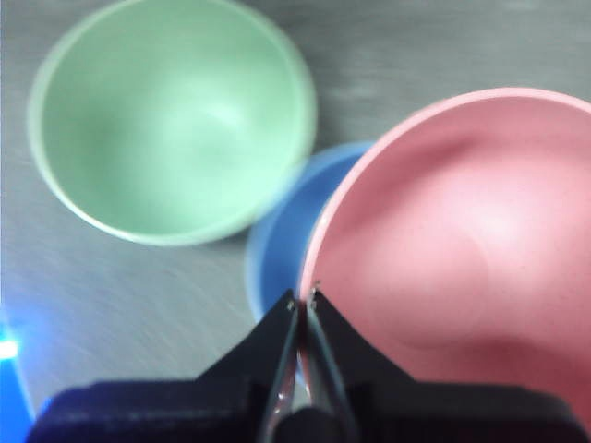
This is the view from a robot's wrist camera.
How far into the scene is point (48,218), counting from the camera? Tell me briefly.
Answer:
It's roughly 11.1 inches from the lens.
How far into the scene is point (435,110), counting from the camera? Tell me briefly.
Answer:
It's roughly 4.9 inches from the lens.
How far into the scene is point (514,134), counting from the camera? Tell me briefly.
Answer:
It's roughly 5.8 inches from the lens.
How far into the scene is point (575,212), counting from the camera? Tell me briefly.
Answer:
It's roughly 6.3 inches from the lens.
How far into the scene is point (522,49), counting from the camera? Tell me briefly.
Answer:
It's roughly 13.0 inches from the lens.
